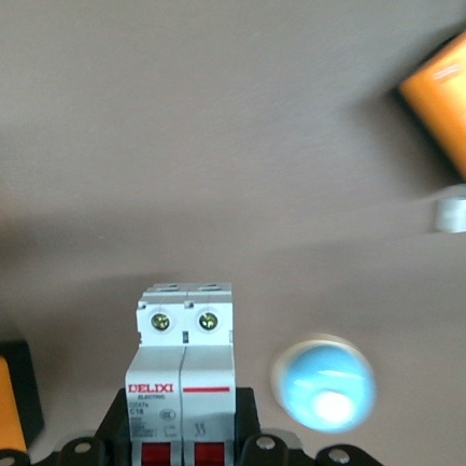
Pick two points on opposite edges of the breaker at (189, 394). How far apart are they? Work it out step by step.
Actual span ≈ 3.5 cm
Edge pixels: (127, 394), (235, 394)
Span in pixels = 235 - 127 = 108 px
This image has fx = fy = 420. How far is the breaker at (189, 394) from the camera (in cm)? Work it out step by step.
Depth = focal length · actual span / span in pixels = 420 · 3.5 / 108 = 13.6 cm
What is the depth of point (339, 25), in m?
0.256
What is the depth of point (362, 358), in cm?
29.9
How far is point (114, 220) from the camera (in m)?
0.288
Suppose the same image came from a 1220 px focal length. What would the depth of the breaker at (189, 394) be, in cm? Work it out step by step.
Depth = focal length · actual span / span in pixels = 1220 · 3.5 / 108 = 39.5 cm
